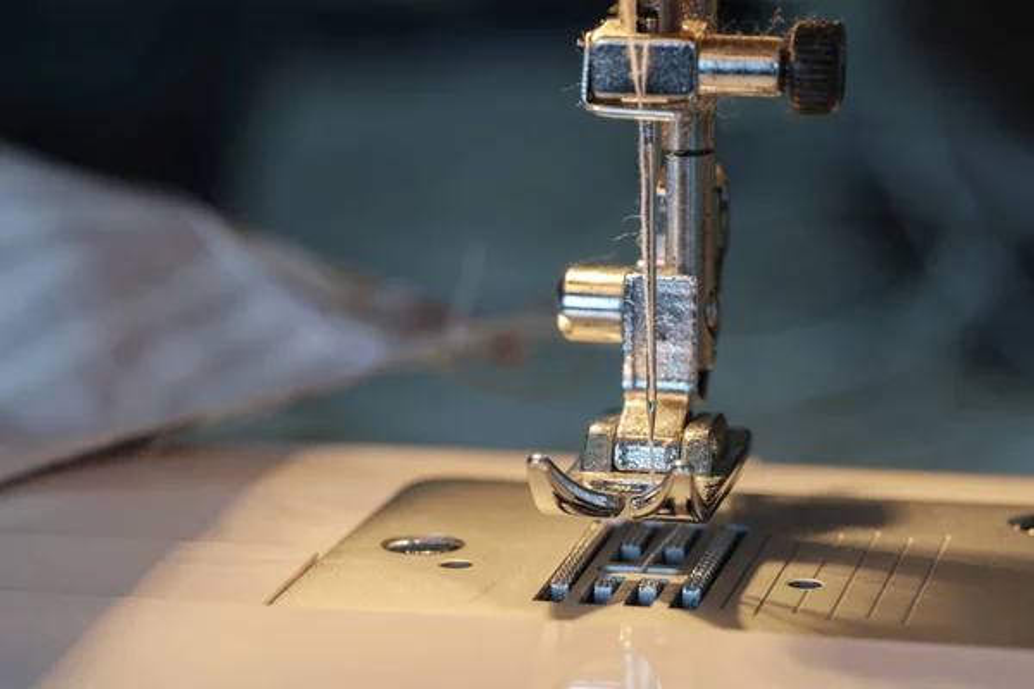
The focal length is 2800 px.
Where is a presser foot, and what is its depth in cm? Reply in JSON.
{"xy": [647, 490], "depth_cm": 24.1}
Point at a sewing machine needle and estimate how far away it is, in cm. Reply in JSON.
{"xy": [650, 271], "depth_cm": 24.1}
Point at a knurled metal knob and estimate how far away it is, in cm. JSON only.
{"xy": [817, 68], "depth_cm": 23.1}
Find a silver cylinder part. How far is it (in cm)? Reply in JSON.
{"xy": [740, 66], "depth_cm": 23.2}
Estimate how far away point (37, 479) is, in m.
0.29
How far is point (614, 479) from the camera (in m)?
0.24
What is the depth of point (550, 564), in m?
0.25
